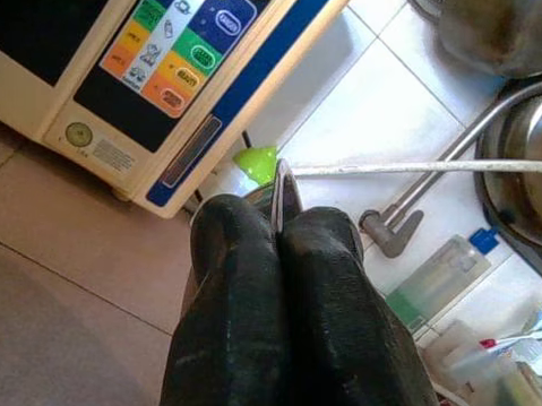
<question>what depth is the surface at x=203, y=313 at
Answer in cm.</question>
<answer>6.2</answer>
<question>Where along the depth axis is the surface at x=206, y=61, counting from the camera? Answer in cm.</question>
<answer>33.3</answer>
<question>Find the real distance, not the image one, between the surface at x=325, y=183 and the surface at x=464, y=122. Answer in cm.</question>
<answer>18.9</answer>
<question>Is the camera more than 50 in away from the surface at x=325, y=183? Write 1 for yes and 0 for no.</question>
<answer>0</answer>
